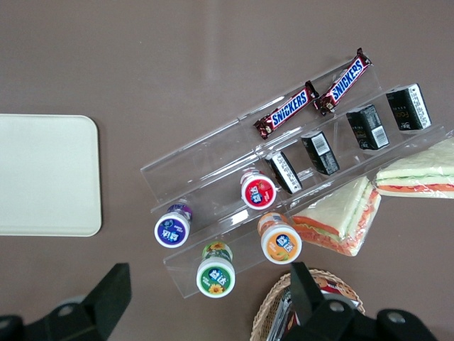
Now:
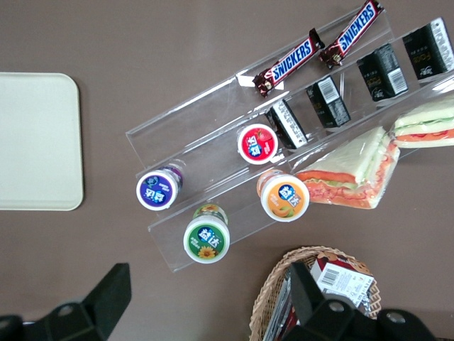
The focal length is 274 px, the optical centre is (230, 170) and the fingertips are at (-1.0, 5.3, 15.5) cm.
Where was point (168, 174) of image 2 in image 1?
[181, 216]
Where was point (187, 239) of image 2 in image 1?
[200, 278]
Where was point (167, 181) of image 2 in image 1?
[180, 223]
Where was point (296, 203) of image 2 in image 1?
[291, 249]
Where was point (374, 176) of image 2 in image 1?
[356, 227]
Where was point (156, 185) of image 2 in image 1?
[171, 226]
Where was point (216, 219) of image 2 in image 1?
[223, 261]
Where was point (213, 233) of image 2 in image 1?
[221, 273]
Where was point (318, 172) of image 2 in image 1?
[310, 220]
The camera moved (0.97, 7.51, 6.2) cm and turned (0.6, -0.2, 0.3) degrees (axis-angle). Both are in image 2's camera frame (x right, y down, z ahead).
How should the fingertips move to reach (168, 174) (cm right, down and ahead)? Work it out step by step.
In image 1: (181, 216)
Lens distortion: small
Without the rotation = (181, 216) rotated by (-0.6, 0.2, -0.3) degrees = (182, 219)
Disparity in y = 219 − 174 = 45 px
Pixels from centre = 219 − 170 = 49 px
Depth = (focal length × move down − pixels from centre × move ahead) ÷ disparity = (274 × 7.51 − 49 × 6.2) ÷ 45 = (2057.74 − 303.8) ÷ 45 = 1753.94 ÷ 45 = 39.0 cm
Right of the camera = (x − centre x) × depth ÷ focal length = (168 − 230) × 39.0 ÷ 274 = -8.8 cm
Down from the camera = (y − centre y) × depth ÷ focal length = (174 − 170) × 39.0 ÷ 274 = 0.6 cm
Offset = (right, down, depth) − fingertips = (-8.8, 0.6, 39.0) − (-1.0, 5.3, 15.5) = (-7.8, -4.7, 23.5) cm
Between the fingers? no
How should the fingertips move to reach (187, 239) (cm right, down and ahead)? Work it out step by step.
In image 1: (200, 278)
Lens distortion: small
Without the rotation = (200, 278) rotated by (-0.6, 0.2, -0.3) degrees = (201, 281)
Disparity in y = 281 − 239 = 42 px
Pixels from centre = 281 − 170 = 111 px
Depth = (focal length × move down − pixels from centre × move ahead) ÷ disparity = (274 × 7.51 − 111 × 6.2) ÷ 42 = (2057.74 − 688.2) ÷ 42 = 1369.54 ÷ 42 = 32.6 cm
Right of the camera = (x − centre x) × depth ÷ focal length = (187 − 230) × 32.6 ÷ 274 = -5.1 cm
Down from the camera = (y − centre y) × depth ÷ focal length = (239 − 170) × 32.6 ÷ 274 = 8.2 cm
Offset = (right, down, depth) − fingertips = (-5.1, 8.2, 32.6) − (-1.0, 5.3, 15.5) = (-4.1, 2.9, 17.1) cm
Between the fingers? no
